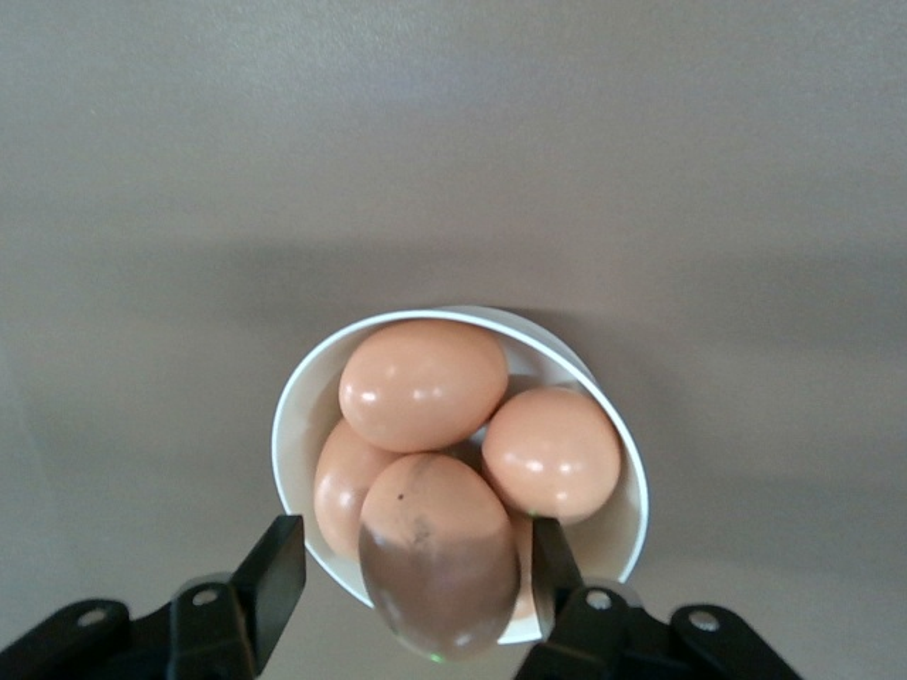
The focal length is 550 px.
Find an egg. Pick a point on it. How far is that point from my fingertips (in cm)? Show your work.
Where the fingertips would meet: at (420, 541), depth ≈ 16.4 cm
Egg: at (437, 551), depth ≈ 13.8 cm
Forward = object depth − fingertip depth = 13.8 − 16.4 = -2.6 cm
Right of the fingertips ≈ 0.6 cm
Down from the fingertips ≈ -0.7 cm
Distance = √(forward² + right² + down²) = √((-2.6)² + 0.6² + (-0.7)²) = 2.8 cm
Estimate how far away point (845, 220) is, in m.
0.159
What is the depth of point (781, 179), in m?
0.159
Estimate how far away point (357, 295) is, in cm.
20.8
